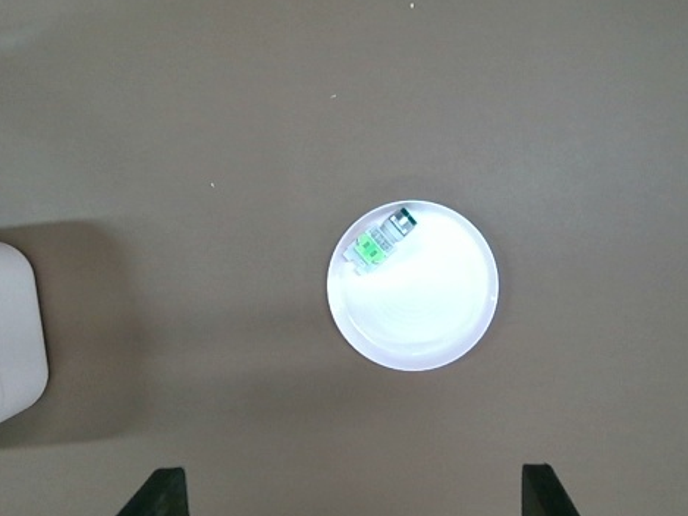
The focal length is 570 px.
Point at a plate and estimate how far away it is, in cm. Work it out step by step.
Location: (415, 312)
Endpoints: (327, 285), (498, 285)
Size in pixels = 498 − 327 = 171 px
True size ≈ 18.4 cm
Depth = focal length × true size ÷ size in pixels = 570 × 18.4 ÷ 171 = 61.3 cm
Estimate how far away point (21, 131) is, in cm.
64.4
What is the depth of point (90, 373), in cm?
65.7
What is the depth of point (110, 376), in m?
0.66
